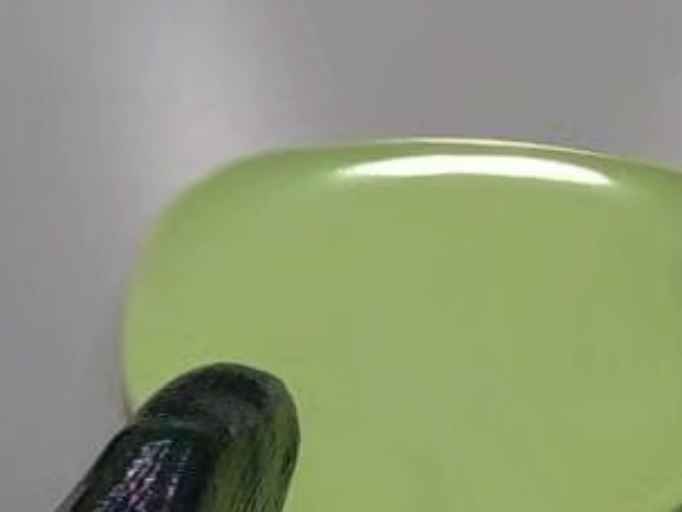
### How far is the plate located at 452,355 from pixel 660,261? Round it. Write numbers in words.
Nine centimetres.

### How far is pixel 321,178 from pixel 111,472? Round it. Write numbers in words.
Thirty-one centimetres.

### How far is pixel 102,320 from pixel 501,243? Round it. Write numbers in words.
Fifteen centimetres.

